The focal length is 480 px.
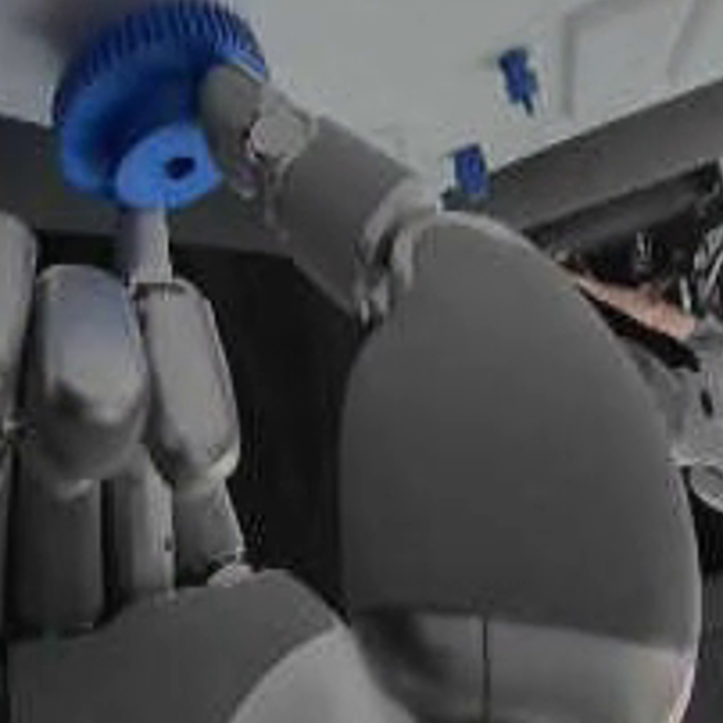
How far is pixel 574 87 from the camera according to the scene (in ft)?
0.713

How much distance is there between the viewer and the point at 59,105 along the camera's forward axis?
0.339 ft

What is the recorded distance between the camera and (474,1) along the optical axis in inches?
5.65

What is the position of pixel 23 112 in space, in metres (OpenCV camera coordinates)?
(-0.104, -0.062, 0.116)

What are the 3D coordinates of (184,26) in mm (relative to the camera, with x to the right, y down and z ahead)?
(-41, -66, 101)

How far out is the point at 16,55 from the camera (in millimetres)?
94

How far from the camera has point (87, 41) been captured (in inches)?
4.00

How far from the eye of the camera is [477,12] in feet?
0.495

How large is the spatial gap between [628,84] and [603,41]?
0.076 meters

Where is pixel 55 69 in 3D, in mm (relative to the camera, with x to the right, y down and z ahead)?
(-84, -66, 106)

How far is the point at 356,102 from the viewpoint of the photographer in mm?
190

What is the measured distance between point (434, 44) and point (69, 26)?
127 millimetres

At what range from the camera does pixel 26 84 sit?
106 millimetres

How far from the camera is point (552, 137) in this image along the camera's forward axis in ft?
1.019

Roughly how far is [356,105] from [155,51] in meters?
0.107
